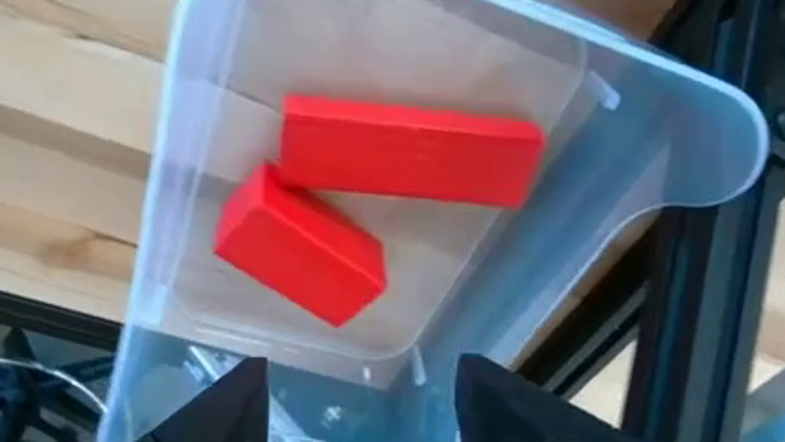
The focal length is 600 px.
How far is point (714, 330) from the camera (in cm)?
15.3
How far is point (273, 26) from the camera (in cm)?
19.5
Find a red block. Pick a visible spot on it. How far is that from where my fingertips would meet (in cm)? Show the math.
Where the fingertips would meet: at (367, 379), depth ≈ 10.9 cm
Red block: at (286, 238), depth ≈ 21.1 cm
Forward = object depth − fingertip depth = 21.1 − 10.9 = 10.2 cm
Right of the fingertips ≈ -1.9 cm
Down from the fingertips ≈ -3.3 cm
Distance = √(forward² + right² + down²) = √(10.2² + (-1.9)² + (-3.3)²) = 10.9 cm
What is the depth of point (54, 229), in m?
0.248
